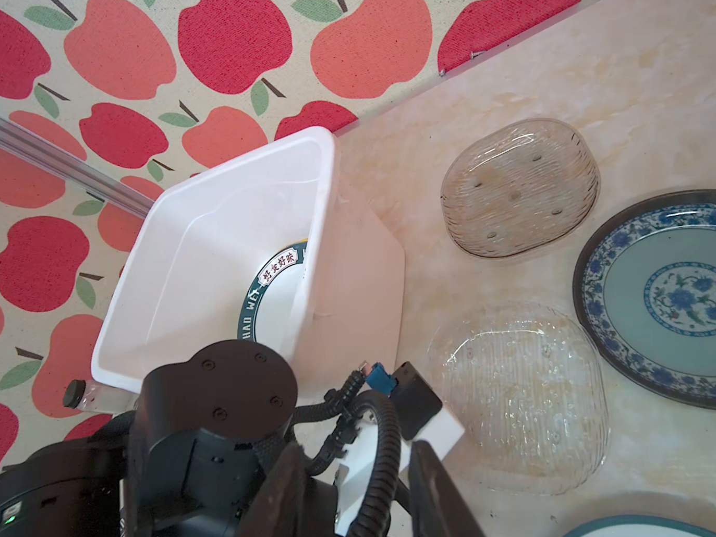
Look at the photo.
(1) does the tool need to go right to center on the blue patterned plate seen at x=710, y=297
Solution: Yes.
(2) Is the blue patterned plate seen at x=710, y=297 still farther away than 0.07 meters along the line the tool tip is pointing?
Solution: Yes.
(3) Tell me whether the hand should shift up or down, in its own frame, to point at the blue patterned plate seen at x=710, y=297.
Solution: Down.
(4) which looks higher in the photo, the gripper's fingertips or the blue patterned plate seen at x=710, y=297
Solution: The blue patterned plate seen at x=710, y=297.
